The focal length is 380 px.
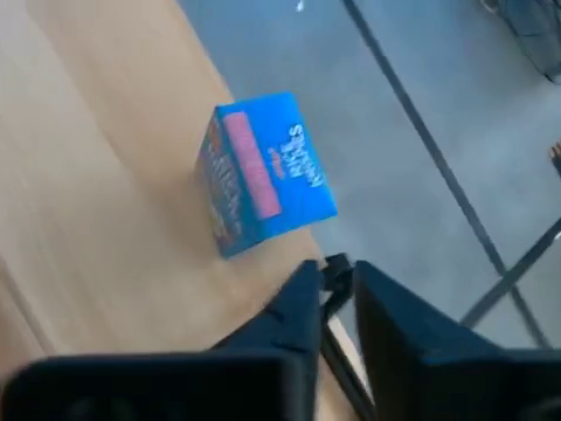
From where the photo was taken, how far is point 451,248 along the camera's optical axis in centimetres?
168.6

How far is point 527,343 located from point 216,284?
1.973 m

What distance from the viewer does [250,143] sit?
0.676ft

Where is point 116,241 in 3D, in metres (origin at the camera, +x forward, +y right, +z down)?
(0.271, -0.114, 0.022)

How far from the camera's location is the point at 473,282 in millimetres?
1684

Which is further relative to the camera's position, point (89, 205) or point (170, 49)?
point (170, 49)

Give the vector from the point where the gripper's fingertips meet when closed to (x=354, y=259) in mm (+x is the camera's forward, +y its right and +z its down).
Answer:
(1378, 279, 174)

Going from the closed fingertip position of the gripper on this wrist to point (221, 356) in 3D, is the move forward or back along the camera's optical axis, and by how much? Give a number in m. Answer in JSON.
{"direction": "back", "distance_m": 0.071}

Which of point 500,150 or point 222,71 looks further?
point 500,150

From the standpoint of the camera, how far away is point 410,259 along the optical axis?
5.207 feet

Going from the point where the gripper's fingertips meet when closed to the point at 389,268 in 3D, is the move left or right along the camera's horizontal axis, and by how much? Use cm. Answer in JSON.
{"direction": "right", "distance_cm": 43.5}

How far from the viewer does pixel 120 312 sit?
26.1 centimetres

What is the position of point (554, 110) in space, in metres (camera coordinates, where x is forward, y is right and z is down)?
(2.273, 1.747, -0.638)

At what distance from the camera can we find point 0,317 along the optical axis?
1.176 ft

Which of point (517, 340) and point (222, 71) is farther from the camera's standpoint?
point (517, 340)

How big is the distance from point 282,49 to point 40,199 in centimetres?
151.3

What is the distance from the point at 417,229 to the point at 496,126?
35.24 inches

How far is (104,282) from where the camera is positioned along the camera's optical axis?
26.2cm

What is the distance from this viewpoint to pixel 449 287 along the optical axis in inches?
64.05

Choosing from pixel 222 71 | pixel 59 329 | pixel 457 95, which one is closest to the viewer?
pixel 59 329

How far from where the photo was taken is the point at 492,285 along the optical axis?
5.653 feet

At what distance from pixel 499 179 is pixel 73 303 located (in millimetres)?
2130

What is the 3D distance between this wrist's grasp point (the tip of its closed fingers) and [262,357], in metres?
0.074

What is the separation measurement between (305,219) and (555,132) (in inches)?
105.82

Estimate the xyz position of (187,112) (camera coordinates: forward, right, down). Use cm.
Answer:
(31.2, -7.5, -7.9)

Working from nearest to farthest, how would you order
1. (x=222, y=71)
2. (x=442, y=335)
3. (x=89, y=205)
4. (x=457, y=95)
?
(x=442, y=335), (x=89, y=205), (x=222, y=71), (x=457, y=95)

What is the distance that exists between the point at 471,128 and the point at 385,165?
660 mm
